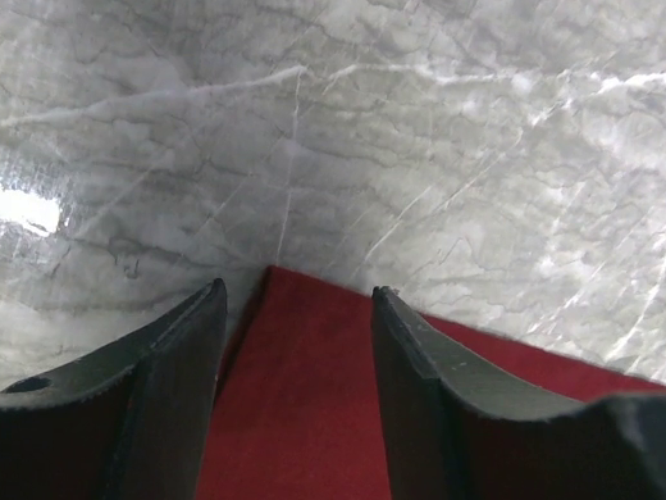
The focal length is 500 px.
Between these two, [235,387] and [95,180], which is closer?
[95,180]

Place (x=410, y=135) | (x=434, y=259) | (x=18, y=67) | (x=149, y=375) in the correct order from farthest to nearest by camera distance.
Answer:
(x=434, y=259) → (x=410, y=135) → (x=18, y=67) → (x=149, y=375)

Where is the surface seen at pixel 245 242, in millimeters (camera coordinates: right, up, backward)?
(-26, 2, -148)

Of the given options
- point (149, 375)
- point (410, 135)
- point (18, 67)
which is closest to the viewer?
point (149, 375)

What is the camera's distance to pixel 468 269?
0.596ft

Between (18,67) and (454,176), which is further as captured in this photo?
(454,176)

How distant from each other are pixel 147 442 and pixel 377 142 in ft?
0.335

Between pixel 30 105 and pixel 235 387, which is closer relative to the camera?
pixel 30 105

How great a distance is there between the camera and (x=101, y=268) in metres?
0.137

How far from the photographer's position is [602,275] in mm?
207

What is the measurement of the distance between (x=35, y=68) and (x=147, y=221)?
4.5cm

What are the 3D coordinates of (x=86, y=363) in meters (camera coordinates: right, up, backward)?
(-0.043, -0.020, -0.086)

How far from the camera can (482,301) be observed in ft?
0.624

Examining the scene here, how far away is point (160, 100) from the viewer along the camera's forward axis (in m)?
0.124

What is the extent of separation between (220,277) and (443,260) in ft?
0.252

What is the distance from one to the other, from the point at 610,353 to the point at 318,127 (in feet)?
0.581

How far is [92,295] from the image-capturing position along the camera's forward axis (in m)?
0.139

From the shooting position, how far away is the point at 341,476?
20.0 cm

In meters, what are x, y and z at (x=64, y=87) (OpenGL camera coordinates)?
(-0.064, 0.039, -0.116)

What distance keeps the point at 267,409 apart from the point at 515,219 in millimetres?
110

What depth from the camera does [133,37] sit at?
0.383ft

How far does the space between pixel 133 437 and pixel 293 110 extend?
0.092m

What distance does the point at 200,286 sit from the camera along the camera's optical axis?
0.149 m
